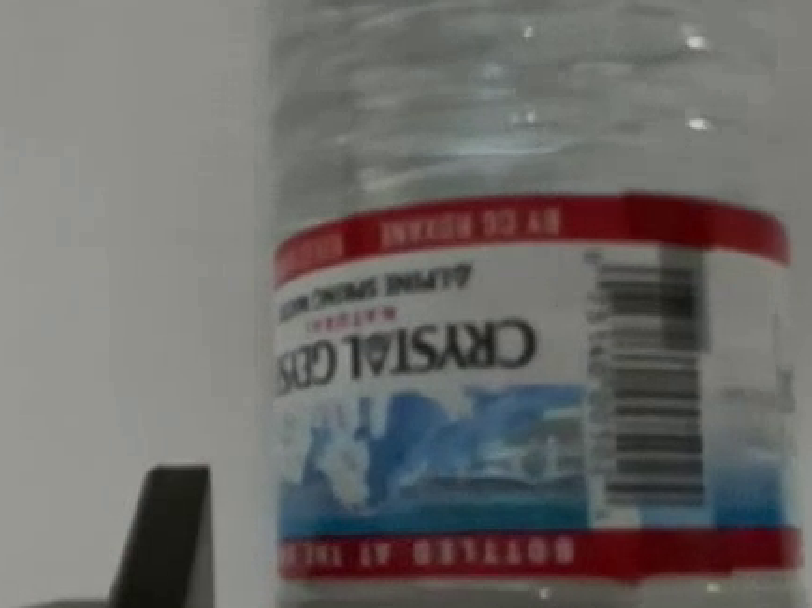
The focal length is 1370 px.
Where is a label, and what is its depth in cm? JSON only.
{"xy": [530, 339], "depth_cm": 14.4}
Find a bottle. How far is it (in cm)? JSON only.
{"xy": [537, 532], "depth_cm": 14.0}
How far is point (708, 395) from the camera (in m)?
0.147
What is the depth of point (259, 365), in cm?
20.2
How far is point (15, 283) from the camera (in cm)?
20.0
